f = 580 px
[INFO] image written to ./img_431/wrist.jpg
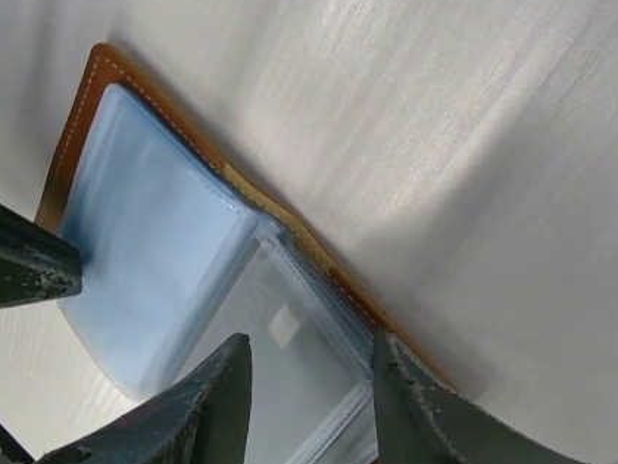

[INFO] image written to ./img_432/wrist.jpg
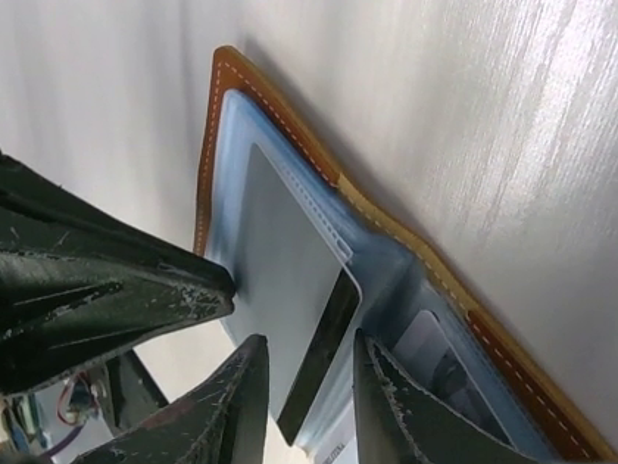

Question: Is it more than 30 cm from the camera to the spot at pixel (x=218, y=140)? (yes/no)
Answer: No

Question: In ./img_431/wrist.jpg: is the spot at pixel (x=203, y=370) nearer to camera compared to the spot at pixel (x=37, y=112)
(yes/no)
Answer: Yes

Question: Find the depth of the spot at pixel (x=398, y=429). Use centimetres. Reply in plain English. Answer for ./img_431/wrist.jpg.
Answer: 9.8 cm from the camera.

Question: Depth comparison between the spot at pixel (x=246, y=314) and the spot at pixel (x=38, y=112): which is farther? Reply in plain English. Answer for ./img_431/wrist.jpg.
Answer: The spot at pixel (x=38, y=112), by depth.

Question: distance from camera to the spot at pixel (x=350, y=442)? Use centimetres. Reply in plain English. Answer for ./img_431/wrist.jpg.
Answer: It's roughly 16.8 cm from the lens.

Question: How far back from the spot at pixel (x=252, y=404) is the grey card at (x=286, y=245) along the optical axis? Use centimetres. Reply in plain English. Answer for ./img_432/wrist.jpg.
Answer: 6.0 cm more distance.

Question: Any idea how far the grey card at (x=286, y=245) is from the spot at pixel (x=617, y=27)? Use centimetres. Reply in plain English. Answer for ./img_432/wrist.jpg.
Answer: roughly 9.6 cm

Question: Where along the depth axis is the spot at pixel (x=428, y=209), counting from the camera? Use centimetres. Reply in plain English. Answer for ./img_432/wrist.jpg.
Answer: Roughly 12.5 cm.

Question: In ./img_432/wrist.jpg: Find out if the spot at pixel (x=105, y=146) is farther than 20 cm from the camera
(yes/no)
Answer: Yes

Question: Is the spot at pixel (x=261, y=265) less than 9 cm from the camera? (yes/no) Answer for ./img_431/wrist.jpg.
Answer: No

